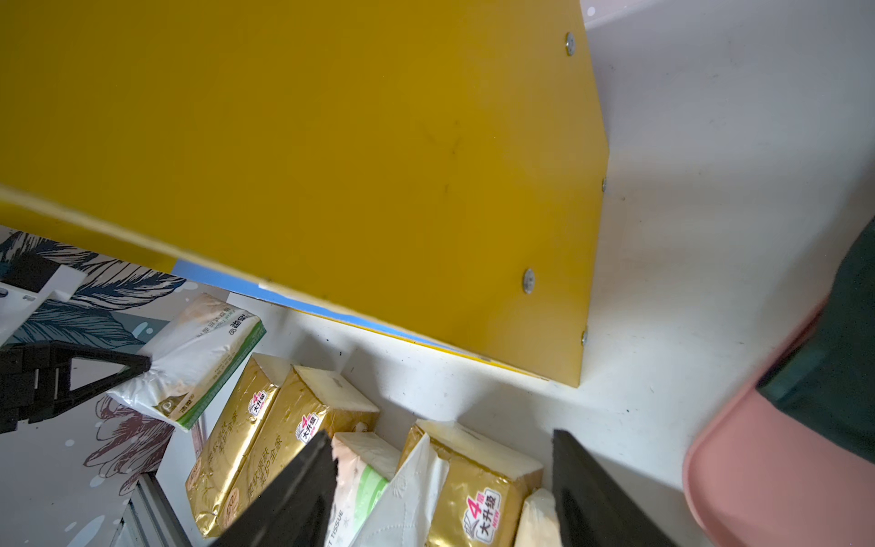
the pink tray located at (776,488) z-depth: 0.163 m
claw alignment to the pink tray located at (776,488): 0.180 m to the right; 0.082 m down
